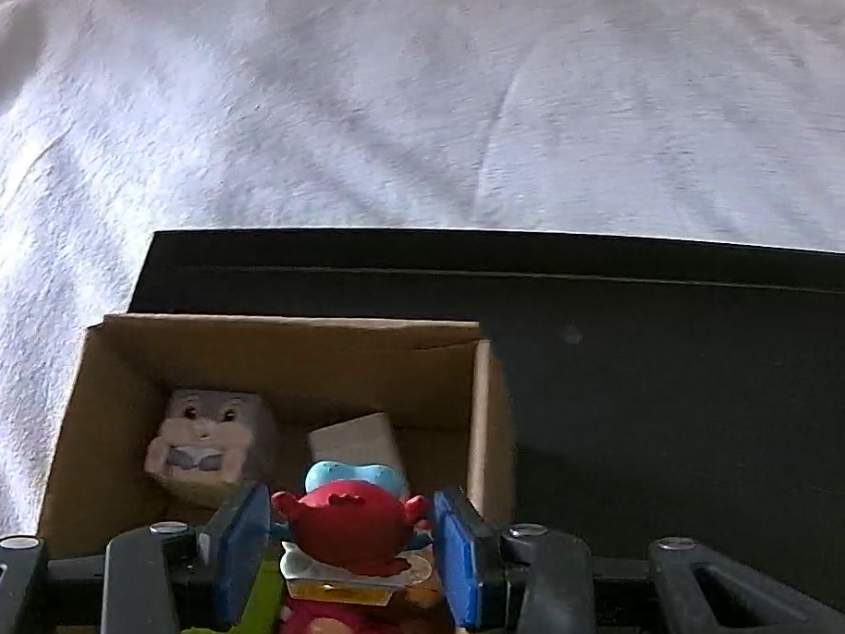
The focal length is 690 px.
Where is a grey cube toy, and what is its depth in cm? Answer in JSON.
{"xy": [208, 440], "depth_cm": 27.9}
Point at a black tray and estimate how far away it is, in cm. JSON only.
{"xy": [746, 390], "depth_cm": 29.2}
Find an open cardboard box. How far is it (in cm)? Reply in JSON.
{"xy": [275, 347], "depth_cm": 25.9}
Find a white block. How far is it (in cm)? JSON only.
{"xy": [358, 440], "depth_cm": 29.1}
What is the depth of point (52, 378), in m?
0.373
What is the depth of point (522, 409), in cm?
31.3
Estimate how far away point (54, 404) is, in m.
0.363
